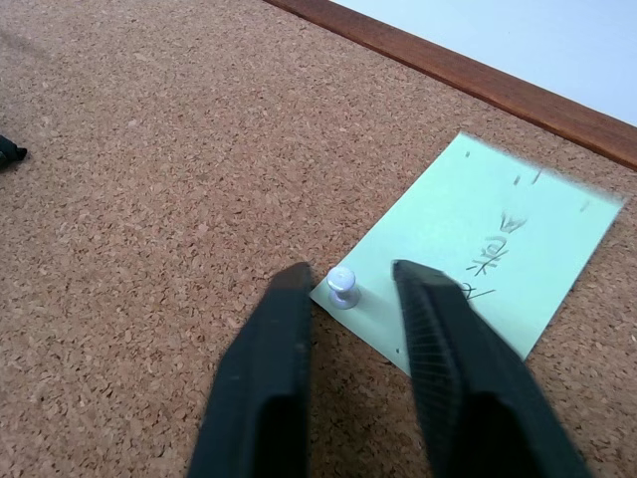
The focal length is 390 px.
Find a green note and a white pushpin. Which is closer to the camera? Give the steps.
Green note: at (512, 229), depth: about 11.3 cm
White pushpin: at (341, 279), depth: about 9.3 cm
Comparison: 9.3 < 11.3
Answer: white pushpin
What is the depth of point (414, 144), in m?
0.14
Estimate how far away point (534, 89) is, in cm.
14.8
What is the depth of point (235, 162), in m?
0.13
